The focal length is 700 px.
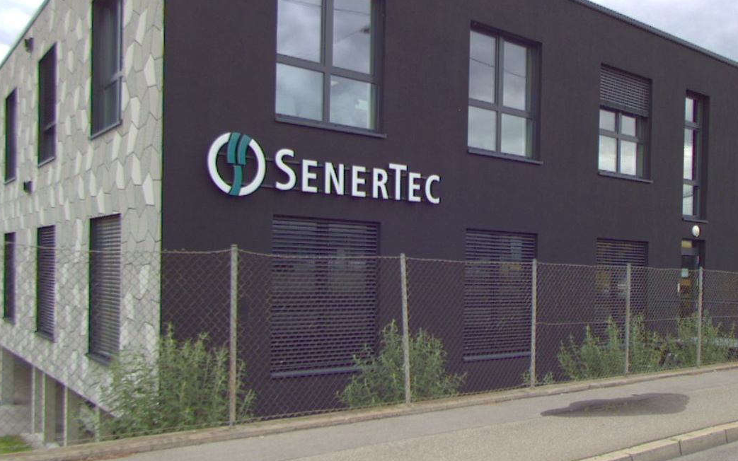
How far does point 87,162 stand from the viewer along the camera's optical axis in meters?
13.5

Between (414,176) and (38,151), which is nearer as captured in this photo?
(414,176)

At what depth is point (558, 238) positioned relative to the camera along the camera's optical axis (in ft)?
48.4

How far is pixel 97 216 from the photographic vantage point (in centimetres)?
1334

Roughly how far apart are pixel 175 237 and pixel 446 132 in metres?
5.33

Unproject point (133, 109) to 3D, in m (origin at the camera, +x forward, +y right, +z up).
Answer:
(11.24, -3.58, 1.76)

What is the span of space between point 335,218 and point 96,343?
5248mm

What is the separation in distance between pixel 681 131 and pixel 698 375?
9.07 metres

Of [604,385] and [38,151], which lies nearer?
[604,385]

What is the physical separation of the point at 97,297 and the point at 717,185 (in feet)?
50.5

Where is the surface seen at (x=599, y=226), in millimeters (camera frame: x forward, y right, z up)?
(15536, 5219, 91)

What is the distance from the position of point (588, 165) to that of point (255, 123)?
26.0ft

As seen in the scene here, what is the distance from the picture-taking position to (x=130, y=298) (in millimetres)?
11100

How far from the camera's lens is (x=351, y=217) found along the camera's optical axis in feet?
38.9

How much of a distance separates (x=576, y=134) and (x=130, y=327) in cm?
969

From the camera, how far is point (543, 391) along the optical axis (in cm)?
846

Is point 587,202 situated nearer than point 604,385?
No

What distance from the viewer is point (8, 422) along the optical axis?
67.7 ft

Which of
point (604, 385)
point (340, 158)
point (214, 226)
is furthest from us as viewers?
point (340, 158)

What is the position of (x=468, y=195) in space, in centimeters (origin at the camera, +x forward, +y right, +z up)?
(1330, 191, 64)

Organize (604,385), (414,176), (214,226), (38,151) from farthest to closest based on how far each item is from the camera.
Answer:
(38,151)
(414,176)
(214,226)
(604,385)

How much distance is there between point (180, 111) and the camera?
10.3 metres

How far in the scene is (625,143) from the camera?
18.6 m
